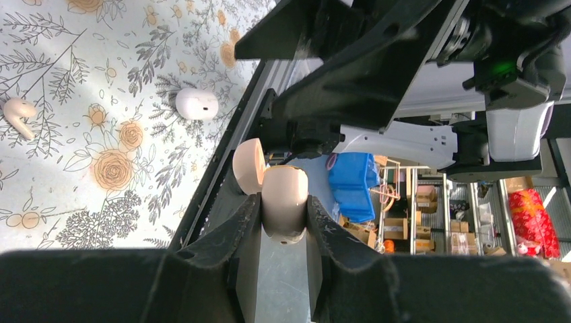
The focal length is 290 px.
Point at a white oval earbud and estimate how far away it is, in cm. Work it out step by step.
Pixel: (196, 101)
Opposite edges: (175, 103), (217, 103)
Apparent size = 217 - 175 = 42 px
Physical size ≈ 5.7 cm
Depth = focal length · physical size / apparent size = 290 · 5.7 / 42 = 39.4 cm
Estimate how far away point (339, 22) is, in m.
0.226
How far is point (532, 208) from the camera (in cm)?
322.8
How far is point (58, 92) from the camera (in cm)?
24.6
